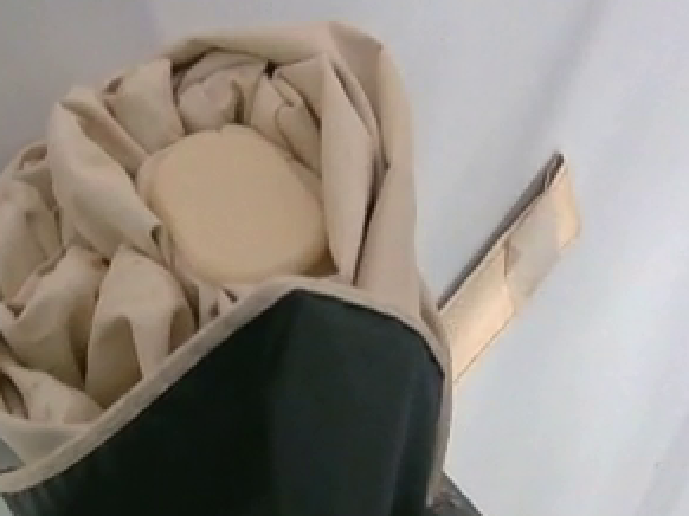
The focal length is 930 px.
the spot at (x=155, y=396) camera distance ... 8 centimeters
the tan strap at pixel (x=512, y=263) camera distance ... 24 centimeters
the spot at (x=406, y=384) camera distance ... 9 centimeters
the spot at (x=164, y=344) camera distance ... 9 centimeters
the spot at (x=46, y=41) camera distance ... 12 centimeters
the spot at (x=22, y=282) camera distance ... 10 centimeters
